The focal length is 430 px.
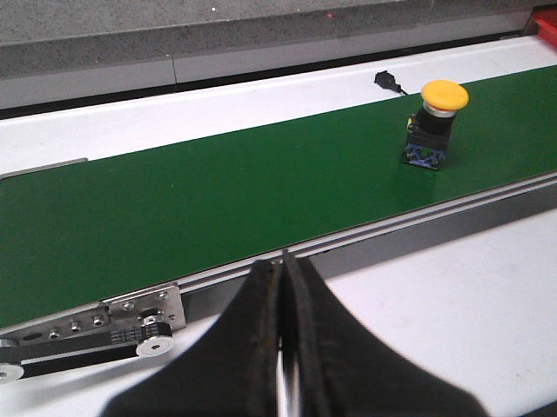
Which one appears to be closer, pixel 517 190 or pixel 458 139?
pixel 517 190

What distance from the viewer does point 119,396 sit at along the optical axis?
5.9 cm

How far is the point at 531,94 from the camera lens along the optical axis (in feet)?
1.599

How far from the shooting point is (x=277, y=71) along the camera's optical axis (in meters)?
0.621

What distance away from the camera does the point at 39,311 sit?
294 millimetres

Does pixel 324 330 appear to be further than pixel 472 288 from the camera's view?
No

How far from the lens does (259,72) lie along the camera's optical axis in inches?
24.16

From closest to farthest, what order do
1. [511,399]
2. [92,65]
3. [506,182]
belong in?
[511,399] → [506,182] → [92,65]

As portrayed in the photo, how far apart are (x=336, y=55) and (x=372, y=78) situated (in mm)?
64

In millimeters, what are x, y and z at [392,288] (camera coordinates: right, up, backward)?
(103, -91, -391)

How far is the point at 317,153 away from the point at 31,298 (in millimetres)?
261

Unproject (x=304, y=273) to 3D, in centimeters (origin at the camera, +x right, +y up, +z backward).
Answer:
(0.6, -2.1, -10.8)

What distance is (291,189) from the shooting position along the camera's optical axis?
1.242 ft

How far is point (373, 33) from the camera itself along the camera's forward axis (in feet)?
2.047

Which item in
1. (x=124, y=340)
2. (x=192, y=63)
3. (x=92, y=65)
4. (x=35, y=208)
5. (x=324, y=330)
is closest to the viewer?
(x=324, y=330)

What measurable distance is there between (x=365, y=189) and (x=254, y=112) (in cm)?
23.7

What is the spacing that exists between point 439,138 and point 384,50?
1.092 ft

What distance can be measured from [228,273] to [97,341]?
101mm

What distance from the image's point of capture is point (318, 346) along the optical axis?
73 mm

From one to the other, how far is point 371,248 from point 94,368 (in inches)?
10.25

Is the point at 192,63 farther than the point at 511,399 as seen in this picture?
Yes

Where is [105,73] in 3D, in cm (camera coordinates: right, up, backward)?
(-21.8, 14.6, -54.1)

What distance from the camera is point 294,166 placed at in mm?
399
